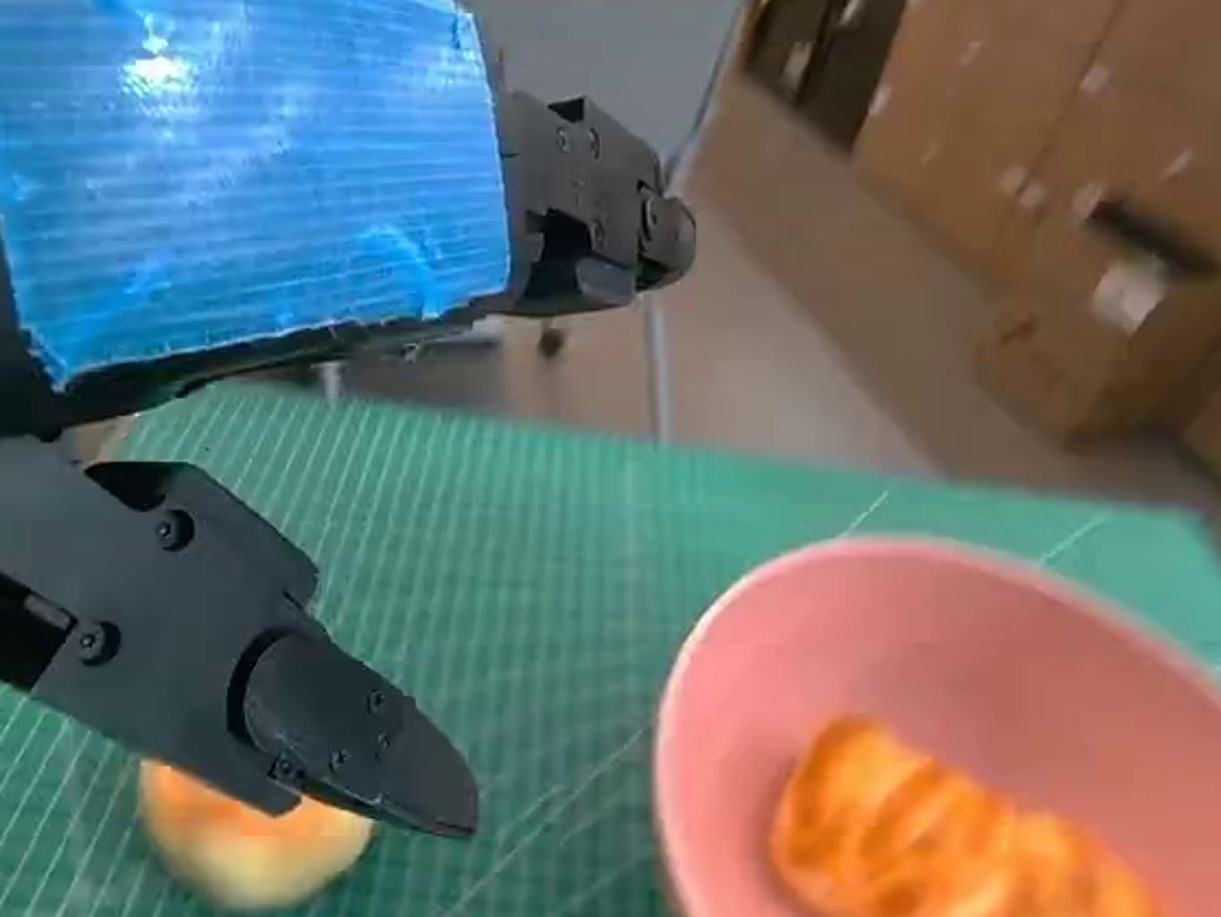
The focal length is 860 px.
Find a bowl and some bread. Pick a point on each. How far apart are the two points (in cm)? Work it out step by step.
Bowl: pixel (990, 664), depth ≈ 29.9 cm
Bread: pixel (250, 861), depth ≈ 25.9 cm
Offset in the image plane ≈ 25.2 cm
Depth offset = 29.9 − 25.9 = 4.0 cm
Distance = √(offset in the image plane² + depth offset²) = √(25.2² + 4.0²) = 25.5 cm
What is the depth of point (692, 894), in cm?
20.6
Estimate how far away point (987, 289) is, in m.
2.094
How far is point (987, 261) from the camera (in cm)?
209.6
